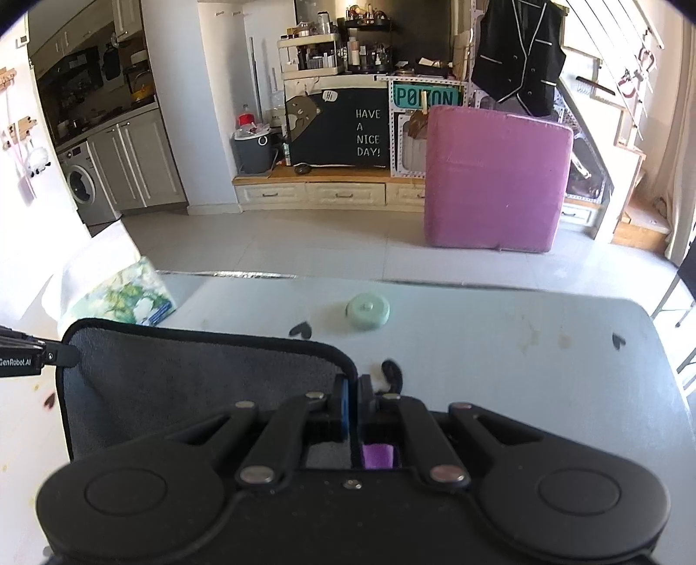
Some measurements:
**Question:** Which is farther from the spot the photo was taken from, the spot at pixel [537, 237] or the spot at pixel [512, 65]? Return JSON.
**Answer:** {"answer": "spot at pixel [537, 237]"}

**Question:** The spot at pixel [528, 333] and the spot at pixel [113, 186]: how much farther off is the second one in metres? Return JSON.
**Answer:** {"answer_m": 1.66}

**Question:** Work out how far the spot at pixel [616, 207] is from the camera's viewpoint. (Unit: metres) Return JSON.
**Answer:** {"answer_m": 1.53}

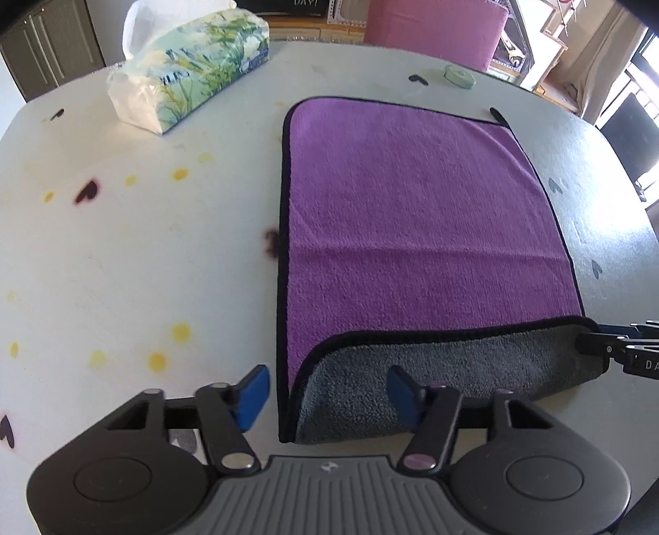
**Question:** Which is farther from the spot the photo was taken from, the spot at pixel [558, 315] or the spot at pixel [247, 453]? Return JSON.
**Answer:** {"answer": "spot at pixel [558, 315]"}

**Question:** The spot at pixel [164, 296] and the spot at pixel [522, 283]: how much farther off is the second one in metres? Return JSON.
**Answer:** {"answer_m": 0.04}

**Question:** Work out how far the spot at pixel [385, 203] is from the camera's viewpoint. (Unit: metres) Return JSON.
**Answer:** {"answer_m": 0.23}

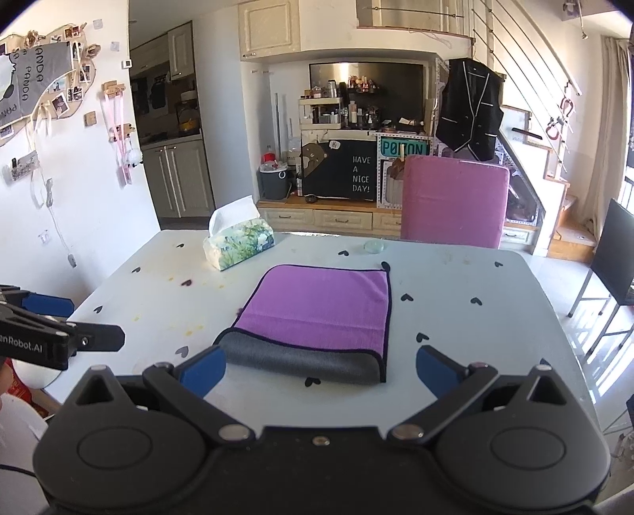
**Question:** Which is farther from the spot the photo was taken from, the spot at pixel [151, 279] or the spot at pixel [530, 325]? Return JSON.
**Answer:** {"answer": "spot at pixel [151, 279]"}

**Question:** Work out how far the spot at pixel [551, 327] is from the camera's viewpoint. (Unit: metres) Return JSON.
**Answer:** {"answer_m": 0.49}

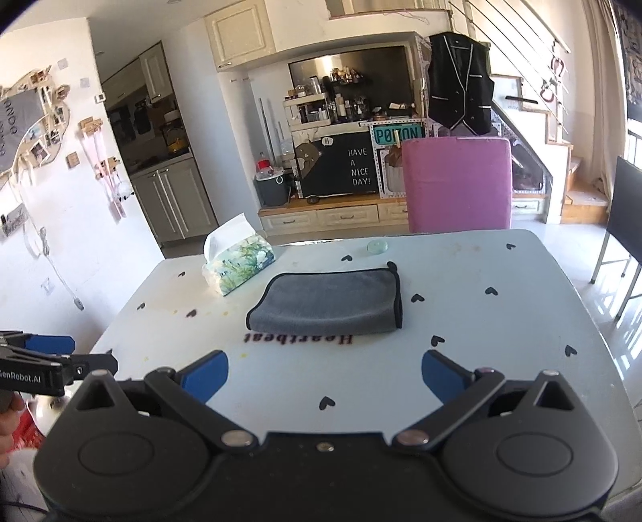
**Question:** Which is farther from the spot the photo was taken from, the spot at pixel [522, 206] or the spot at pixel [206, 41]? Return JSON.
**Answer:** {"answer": "spot at pixel [522, 206]"}

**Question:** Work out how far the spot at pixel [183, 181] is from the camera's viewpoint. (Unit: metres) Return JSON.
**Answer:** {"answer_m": 2.37}

